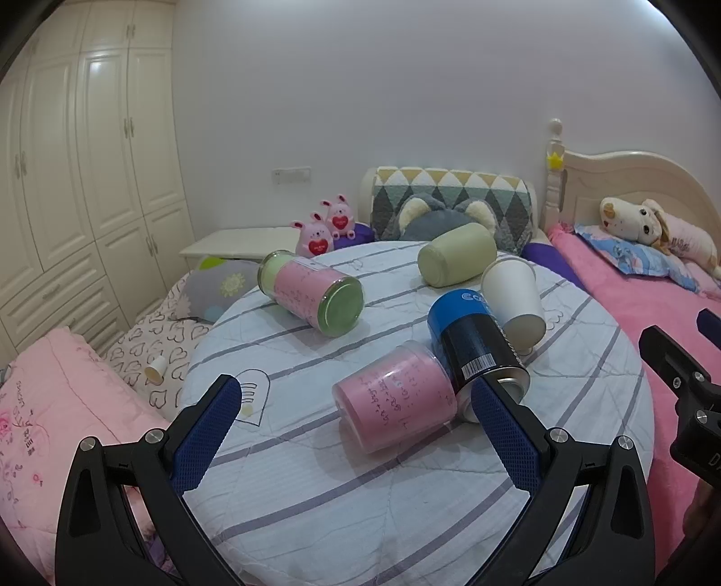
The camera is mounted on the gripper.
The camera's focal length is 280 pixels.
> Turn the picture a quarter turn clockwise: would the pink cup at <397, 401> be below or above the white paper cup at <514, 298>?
Above
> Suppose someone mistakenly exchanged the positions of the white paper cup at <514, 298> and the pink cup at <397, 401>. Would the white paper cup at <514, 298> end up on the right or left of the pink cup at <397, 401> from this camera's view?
Left
